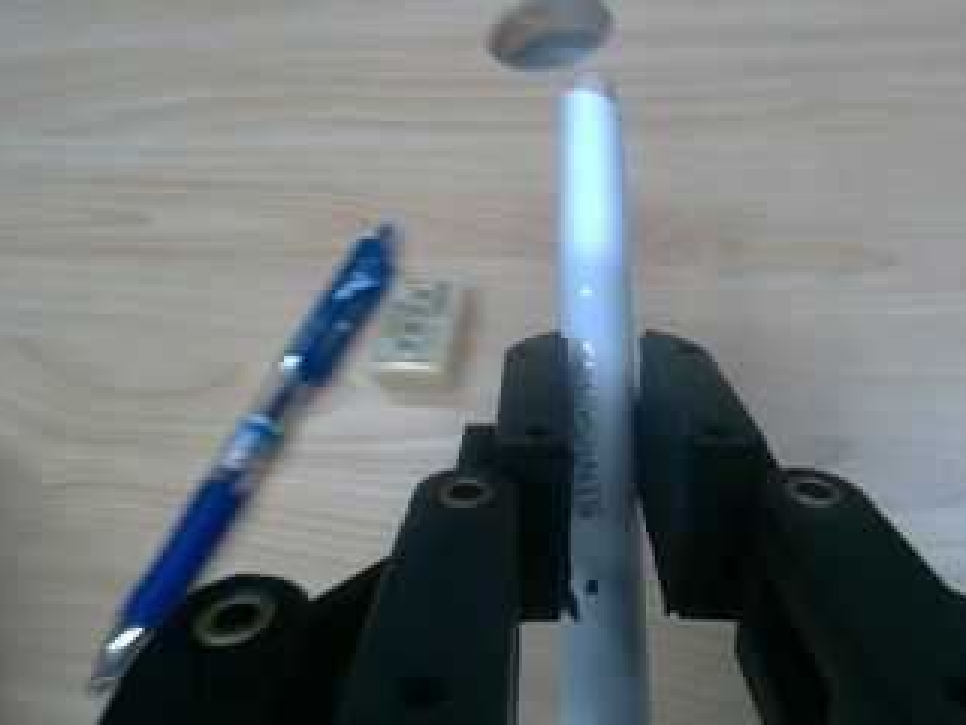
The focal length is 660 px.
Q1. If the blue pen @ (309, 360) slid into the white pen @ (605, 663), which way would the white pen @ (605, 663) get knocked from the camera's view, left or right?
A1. right

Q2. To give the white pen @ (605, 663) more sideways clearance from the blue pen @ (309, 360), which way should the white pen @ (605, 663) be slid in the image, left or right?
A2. right

